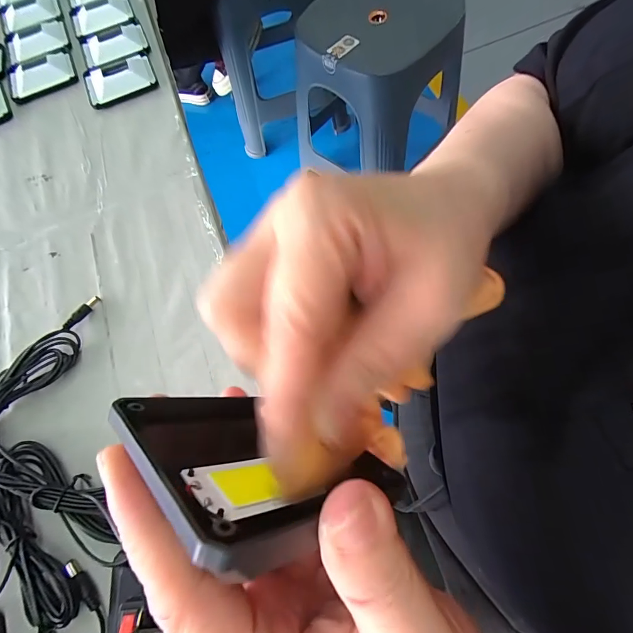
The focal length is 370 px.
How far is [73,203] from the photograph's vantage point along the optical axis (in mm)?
381

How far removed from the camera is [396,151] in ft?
3.501

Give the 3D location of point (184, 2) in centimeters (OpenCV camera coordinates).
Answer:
(-31.2, -74.3, 87.5)

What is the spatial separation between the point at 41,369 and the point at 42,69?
0.372m

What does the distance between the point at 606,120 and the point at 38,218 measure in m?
0.469

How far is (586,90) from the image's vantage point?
0.643ft

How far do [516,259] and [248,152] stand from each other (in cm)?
136.6

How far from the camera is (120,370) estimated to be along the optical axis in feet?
1.005

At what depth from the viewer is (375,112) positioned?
3.005 feet

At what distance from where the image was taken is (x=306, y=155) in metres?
1.113

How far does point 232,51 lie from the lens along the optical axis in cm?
105.0

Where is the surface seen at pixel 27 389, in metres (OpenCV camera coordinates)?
(-0.236, 0.059, 0.301)

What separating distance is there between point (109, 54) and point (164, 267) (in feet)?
1.031

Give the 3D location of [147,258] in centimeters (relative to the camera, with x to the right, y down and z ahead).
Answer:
(-15.9, -5.5, 34.7)

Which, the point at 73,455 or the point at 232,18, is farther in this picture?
the point at 232,18

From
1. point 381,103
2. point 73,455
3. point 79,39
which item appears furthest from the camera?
point 381,103

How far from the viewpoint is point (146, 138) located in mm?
400

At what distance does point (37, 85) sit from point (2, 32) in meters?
0.154

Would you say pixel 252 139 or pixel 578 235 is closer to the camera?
pixel 578 235

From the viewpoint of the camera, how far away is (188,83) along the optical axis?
1.394 metres

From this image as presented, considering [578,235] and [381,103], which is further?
[381,103]

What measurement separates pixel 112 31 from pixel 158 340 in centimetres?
41.1

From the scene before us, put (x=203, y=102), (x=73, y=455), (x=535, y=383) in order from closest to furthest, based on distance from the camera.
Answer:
1. (x=535, y=383)
2. (x=73, y=455)
3. (x=203, y=102)
